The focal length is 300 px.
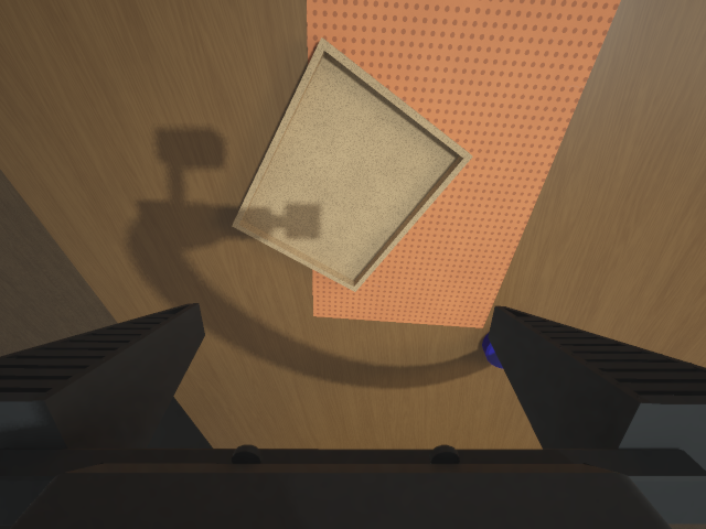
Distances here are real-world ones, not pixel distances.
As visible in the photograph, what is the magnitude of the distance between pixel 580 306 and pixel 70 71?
0.65 m

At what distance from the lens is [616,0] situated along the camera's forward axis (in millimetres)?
246

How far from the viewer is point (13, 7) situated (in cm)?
26.4

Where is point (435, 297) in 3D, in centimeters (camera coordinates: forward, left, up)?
(42.7, -11.5, -4.6)

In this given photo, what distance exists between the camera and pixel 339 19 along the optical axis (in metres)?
0.26

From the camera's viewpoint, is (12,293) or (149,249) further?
(12,293)

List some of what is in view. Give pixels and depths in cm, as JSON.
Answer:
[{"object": "tray", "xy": [346, 172], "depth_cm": 33.0}]

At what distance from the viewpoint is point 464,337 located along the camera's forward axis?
0.47 m

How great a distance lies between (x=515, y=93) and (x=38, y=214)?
1.840ft

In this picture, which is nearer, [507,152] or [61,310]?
[507,152]

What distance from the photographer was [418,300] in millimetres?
432

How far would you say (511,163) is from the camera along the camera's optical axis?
321 millimetres

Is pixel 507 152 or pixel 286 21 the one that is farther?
pixel 507 152

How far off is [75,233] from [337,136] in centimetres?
36.2

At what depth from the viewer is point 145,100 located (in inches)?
11.87

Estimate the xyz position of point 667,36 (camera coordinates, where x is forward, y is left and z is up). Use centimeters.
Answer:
(25.8, -26.7, 19.3)

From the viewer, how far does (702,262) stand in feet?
1.25

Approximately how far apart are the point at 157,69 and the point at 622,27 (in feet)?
1.35
